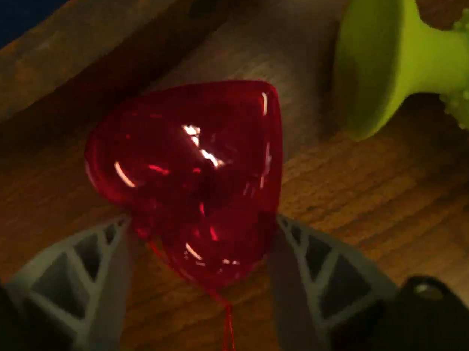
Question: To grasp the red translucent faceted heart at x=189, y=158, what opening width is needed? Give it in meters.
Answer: I'd say 0.058 meters.

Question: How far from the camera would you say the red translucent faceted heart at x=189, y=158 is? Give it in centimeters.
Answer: About 11.5 centimeters from the camera.

